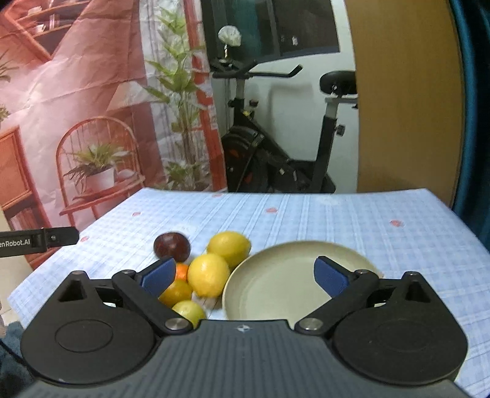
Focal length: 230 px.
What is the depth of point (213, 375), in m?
0.036
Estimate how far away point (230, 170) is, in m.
1.460
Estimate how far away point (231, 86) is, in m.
1.587
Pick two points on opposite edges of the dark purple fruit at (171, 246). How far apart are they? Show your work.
Actual size ≈ 5.9 cm
Opposite edges: (153, 242), (190, 250)
Size in the image = √((190 - 153)² + (250 - 242)²) = 38 px
